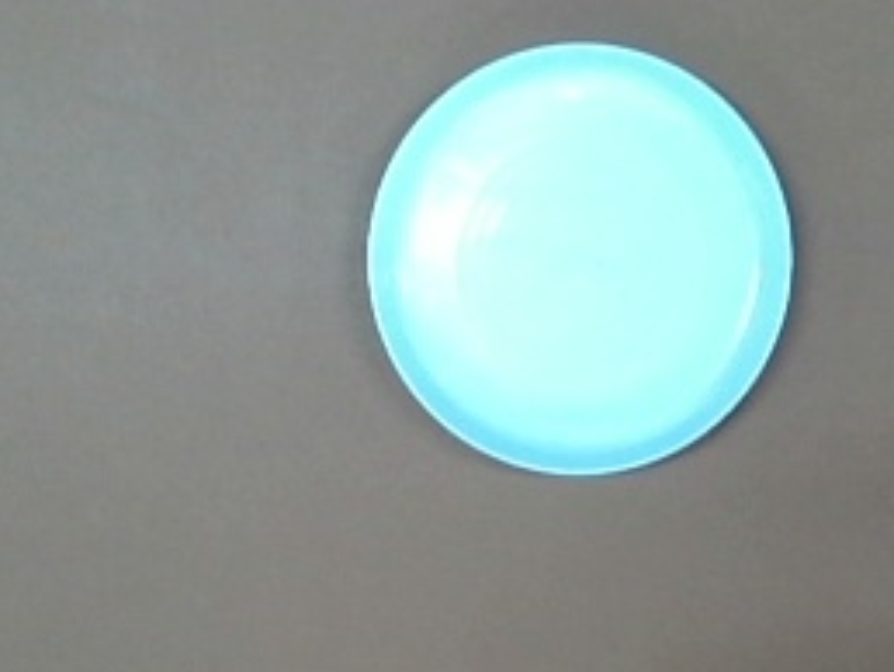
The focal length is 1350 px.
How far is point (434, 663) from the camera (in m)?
0.64
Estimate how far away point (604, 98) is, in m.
0.58
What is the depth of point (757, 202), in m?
0.58
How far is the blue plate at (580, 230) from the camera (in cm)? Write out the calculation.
Actual size: about 18.4 cm
Opposite edges: (580, 46), (580, 472)
Size in the image = 472 - 46 = 426 px
Distance from the camera = focal length * actual size / size in the image = 1350 * 18.4 / 426 = 58.3 cm
